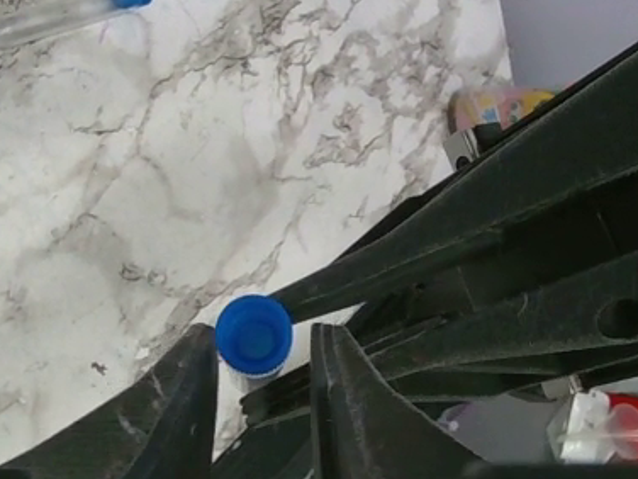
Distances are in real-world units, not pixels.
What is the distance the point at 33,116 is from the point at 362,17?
0.870 ft

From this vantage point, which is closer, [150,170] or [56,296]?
[56,296]

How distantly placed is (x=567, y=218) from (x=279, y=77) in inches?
11.94

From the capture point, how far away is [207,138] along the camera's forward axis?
0.39m

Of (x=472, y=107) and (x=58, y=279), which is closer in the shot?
(x=58, y=279)

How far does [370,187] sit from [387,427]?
0.43 meters

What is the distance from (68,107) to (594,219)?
24.4 centimetres

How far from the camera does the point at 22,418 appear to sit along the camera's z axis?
0.31 metres

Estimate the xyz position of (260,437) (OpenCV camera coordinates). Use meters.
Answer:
(-0.035, 0.118, 0.436)

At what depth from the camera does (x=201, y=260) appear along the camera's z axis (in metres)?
0.39

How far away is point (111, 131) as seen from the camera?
34.1cm

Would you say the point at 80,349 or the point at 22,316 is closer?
the point at 22,316

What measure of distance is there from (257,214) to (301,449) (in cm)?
15.4

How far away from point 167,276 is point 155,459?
0.979ft

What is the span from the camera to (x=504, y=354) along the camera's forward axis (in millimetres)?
153

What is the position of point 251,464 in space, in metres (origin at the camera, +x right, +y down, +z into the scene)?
(-0.040, 0.132, 0.430)

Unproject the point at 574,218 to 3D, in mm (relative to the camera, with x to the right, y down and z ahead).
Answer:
(54, -4, 156)

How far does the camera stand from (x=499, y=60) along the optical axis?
0.68m

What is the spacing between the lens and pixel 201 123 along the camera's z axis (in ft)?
1.27

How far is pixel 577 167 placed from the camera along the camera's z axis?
0.487 feet

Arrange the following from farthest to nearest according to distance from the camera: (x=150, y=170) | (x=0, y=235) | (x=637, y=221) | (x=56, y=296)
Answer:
1. (x=150, y=170)
2. (x=56, y=296)
3. (x=0, y=235)
4. (x=637, y=221)

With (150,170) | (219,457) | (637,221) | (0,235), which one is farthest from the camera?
(219,457)

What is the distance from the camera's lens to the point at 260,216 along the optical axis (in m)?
0.43
